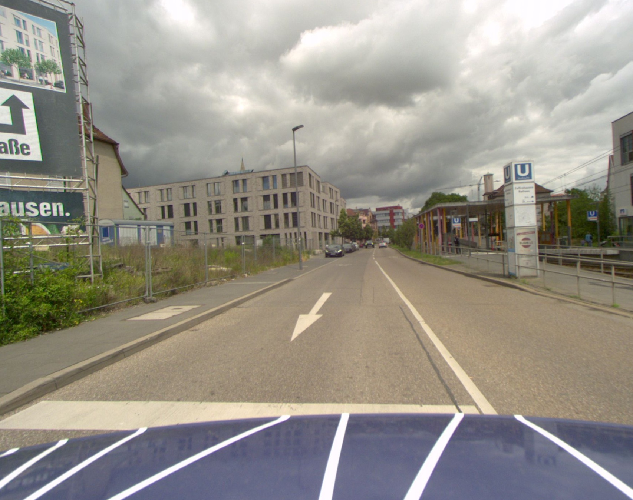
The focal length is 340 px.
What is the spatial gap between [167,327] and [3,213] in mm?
4575

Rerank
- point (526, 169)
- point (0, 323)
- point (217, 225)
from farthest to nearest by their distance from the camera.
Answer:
point (217, 225) → point (526, 169) → point (0, 323)

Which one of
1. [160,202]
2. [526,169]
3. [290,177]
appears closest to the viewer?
[526,169]

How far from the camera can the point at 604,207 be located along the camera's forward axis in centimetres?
4609

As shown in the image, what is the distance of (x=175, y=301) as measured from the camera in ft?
32.7

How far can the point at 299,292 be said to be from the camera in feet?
37.3

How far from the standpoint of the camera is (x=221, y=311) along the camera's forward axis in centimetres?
818

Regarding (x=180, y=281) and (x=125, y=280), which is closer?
(x=125, y=280)

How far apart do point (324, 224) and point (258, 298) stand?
2246 inches

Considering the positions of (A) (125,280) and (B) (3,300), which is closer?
(B) (3,300)

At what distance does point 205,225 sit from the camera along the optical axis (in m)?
64.1

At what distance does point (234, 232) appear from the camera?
203 feet

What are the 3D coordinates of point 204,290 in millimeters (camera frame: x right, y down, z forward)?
(-3855, 1423, 12226)

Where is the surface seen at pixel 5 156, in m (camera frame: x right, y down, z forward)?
(-6.68, -2.02, 7.92)

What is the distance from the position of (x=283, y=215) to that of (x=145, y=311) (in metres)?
49.9

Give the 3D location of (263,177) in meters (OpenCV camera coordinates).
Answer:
(-8.95, -12.51, 59.35)

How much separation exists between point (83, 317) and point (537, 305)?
10.3m

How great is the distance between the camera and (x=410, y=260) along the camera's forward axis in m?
28.6

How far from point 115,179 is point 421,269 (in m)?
26.8

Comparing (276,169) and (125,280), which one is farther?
(276,169)

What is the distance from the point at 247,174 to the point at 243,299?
53.3 m

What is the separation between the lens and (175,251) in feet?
51.8

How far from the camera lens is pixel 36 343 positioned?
624 centimetres
